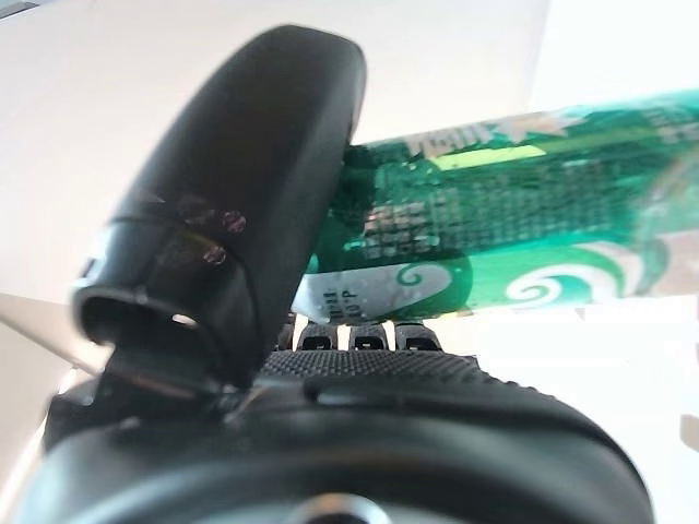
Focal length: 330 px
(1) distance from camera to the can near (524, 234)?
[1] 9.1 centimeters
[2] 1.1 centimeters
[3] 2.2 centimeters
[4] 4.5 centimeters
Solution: 1
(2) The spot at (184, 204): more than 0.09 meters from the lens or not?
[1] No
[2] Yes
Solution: 1
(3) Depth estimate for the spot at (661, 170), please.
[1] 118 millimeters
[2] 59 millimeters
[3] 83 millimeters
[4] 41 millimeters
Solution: 3
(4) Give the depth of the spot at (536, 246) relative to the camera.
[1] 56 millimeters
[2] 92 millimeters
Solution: 2
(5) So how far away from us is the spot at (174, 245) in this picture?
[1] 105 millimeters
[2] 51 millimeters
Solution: 2
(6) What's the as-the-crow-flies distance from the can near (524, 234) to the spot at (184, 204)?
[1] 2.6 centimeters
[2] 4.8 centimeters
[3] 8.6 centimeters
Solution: 3
